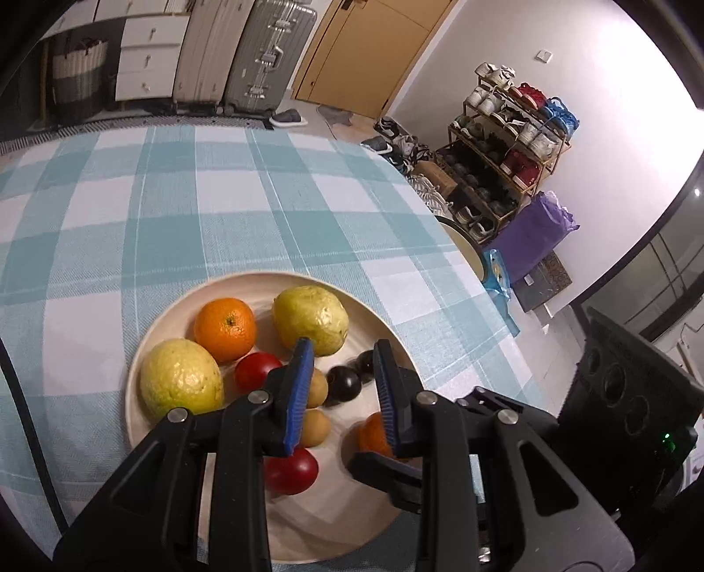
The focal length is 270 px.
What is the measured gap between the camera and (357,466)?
0.095 meters

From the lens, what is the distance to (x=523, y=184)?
1188 millimetres

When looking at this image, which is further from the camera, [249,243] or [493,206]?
[493,206]

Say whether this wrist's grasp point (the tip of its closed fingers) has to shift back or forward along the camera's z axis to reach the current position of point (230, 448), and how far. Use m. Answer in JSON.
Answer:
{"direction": "back", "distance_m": 0.076}

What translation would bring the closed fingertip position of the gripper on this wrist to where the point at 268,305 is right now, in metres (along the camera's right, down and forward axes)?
(-0.056, -0.013, 0.063)

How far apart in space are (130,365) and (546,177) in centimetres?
181.8

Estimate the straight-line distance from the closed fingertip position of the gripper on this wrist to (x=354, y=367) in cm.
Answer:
7.7

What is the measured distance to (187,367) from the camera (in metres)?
0.109

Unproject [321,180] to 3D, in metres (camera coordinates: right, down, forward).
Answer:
(-0.031, -0.126, 0.343)

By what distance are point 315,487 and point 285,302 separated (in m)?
0.125

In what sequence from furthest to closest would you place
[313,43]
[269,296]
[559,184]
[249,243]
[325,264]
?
[313,43]
[559,184]
[325,264]
[249,243]
[269,296]

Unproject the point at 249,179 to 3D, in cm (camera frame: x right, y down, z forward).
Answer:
(-11.0, -11.1, 28.5)

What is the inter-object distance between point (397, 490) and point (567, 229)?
57.93 inches

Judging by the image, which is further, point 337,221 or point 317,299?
point 337,221

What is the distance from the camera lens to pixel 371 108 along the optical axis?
2.109 m

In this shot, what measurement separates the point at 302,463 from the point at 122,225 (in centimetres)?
23.8

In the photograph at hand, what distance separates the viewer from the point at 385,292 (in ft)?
0.883

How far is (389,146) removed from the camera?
166.9 cm

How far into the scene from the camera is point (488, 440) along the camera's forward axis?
65 mm

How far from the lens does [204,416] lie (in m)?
0.072

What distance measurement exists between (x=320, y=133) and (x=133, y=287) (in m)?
1.623

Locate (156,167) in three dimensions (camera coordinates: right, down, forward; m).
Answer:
(-0.212, -0.122, 0.233)

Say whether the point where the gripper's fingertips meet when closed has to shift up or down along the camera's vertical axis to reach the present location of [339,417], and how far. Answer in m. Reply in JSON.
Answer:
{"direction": "down", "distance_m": 0.065}

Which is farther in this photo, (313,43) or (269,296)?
(313,43)

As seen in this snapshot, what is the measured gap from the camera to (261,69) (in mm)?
1072

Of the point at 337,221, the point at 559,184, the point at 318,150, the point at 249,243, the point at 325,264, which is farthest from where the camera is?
the point at 559,184

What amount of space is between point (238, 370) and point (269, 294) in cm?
6.6
